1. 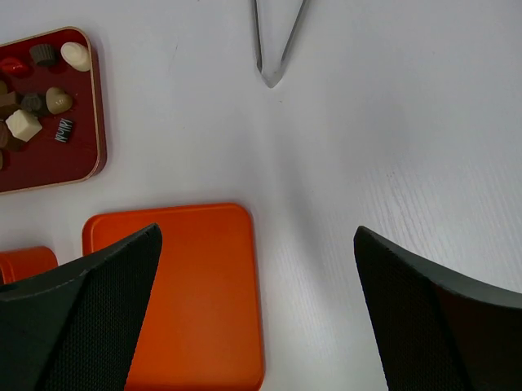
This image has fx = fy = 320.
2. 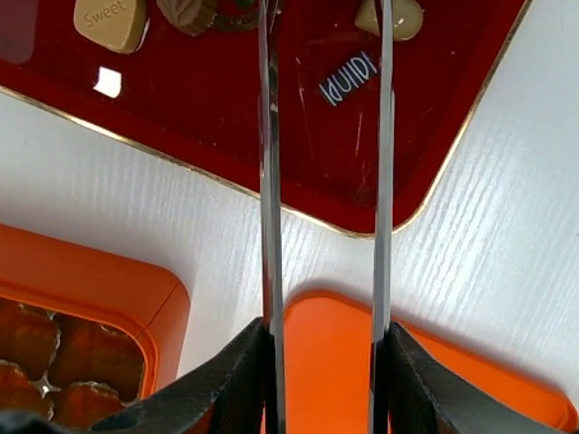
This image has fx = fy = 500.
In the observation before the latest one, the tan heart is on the left.
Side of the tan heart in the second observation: right.
